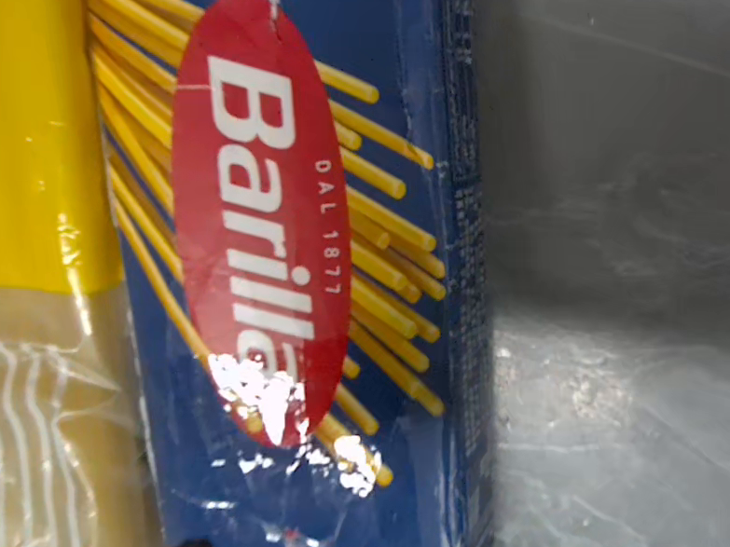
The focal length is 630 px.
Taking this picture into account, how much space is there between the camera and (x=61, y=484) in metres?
0.153

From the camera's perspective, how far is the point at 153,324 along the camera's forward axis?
0.456ft

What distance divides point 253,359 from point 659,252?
9.8 centimetres

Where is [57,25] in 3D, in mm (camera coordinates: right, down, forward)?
(-57, -44, 127)

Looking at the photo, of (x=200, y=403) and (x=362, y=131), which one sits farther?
(x=200, y=403)

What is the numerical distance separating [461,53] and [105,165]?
0.244ft

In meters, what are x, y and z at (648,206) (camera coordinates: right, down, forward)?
(0.070, -0.015, 0.144)

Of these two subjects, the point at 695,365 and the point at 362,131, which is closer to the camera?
the point at 362,131

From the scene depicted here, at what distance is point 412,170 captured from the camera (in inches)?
4.68

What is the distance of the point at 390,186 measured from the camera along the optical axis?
0.120m

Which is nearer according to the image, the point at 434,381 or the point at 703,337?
the point at 434,381

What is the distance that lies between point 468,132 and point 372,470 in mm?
70

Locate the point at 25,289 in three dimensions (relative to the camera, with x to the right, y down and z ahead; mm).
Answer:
(-67, 2, 142)

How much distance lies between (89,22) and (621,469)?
0.156m

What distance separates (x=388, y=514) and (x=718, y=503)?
92mm

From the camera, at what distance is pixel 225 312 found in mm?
132

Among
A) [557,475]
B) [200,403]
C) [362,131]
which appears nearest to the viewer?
[362,131]

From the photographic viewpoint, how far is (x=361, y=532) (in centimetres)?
13.9

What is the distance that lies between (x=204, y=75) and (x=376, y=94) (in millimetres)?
32

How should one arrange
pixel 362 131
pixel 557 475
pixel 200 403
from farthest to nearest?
pixel 557 475
pixel 200 403
pixel 362 131

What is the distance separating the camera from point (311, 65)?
117 mm

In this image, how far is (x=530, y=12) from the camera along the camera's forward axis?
0.139 m

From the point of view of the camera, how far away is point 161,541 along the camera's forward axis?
15.9cm
